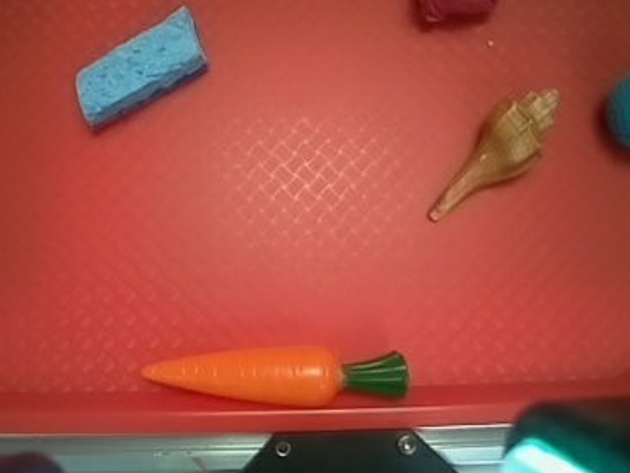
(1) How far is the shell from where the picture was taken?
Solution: Approx. 26.7 centimeters.
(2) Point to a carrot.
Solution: 270,373
